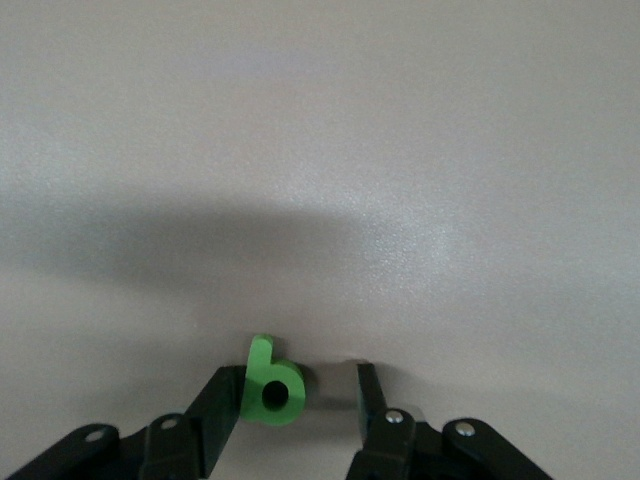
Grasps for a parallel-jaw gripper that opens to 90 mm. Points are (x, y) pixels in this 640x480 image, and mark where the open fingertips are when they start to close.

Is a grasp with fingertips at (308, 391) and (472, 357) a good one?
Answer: No

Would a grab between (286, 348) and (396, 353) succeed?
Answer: No

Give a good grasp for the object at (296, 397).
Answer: [[221, 370], [332, 380]]

